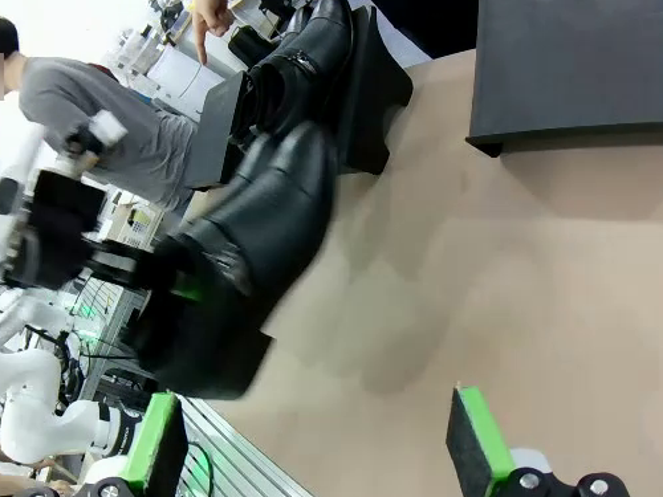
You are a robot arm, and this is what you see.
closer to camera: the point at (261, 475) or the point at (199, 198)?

the point at (261, 475)

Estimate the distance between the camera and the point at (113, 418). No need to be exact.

approximately 89 centimetres

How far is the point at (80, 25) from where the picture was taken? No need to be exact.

approximately 288 centimetres

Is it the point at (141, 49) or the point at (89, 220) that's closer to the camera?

the point at (89, 220)

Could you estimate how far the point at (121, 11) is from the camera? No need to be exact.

approximately 301 centimetres

